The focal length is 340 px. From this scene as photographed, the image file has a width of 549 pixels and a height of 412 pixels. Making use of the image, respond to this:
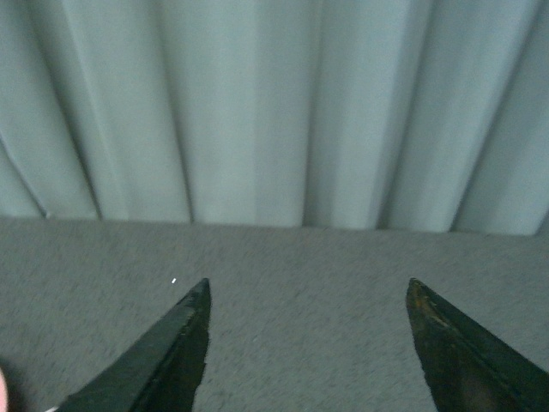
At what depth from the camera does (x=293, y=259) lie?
468 millimetres

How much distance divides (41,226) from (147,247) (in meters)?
0.193

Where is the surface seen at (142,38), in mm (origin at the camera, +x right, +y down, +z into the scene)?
(-142, -185, 364)

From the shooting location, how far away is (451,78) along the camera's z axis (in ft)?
1.355

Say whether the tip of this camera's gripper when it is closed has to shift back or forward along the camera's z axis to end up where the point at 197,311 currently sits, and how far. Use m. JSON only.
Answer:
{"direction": "back", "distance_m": 0.017}

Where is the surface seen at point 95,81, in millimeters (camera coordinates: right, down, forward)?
(-201, -144, 380)

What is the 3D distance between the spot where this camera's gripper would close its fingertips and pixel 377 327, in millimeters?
314

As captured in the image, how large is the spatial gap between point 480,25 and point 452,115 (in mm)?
102

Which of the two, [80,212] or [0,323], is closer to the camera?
[0,323]

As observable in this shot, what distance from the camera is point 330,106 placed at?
1.432ft

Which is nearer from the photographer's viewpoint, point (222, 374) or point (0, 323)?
point (222, 374)

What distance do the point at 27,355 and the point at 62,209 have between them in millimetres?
215

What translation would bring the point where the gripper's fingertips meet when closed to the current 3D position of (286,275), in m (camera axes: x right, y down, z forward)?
(0.007, 0.062, 0.343)

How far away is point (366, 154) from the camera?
453mm

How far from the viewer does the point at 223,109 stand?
0.419m

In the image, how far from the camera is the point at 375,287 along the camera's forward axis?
42.6 centimetres

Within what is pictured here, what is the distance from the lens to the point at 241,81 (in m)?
0.392

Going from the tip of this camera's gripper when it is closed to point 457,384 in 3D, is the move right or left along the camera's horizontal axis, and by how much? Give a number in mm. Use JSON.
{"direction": "right", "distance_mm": 33}

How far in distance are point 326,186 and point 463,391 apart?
0.435 m

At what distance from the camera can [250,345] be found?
0.359 metres

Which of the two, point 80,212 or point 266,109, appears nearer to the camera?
point 266,109

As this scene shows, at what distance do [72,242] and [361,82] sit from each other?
0.461 metres

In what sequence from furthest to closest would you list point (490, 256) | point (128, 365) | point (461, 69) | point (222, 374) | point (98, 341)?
point (490, 256) → point (461, 69) → point (98, 341) → point (222, 374) → point (128, 365)

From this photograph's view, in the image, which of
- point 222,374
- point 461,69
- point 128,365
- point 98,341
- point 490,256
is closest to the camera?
point 128,365

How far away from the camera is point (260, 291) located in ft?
1.384

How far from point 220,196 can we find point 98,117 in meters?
0.186

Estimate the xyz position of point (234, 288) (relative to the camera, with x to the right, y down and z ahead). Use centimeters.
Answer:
(-5.0, 9.8, 42.5)
